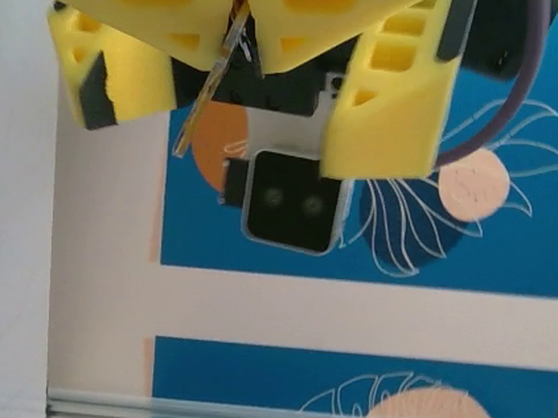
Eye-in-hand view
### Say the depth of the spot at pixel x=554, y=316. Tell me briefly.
Estimated at 0.782 metres.

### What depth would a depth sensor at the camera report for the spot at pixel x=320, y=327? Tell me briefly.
Maybe 0.764 metres.

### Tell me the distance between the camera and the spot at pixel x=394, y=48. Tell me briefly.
The camera is 0.139 metres from the spot at pixel x=394, y=48.

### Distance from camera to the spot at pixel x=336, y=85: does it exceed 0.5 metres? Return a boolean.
False

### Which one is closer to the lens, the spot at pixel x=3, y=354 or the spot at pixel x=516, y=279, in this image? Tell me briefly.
Should be the spot at pixel x=3, y=354.

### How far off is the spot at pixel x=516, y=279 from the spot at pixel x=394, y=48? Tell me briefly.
It comes to 0.722 metres.

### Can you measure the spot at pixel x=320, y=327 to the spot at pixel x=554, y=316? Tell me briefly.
About 0.346 metres.

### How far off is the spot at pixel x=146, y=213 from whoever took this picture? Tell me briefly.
I'd say 0.730 metres.

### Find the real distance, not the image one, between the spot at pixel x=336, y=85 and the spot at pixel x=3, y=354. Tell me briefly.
My estimate is 0.500 metres.

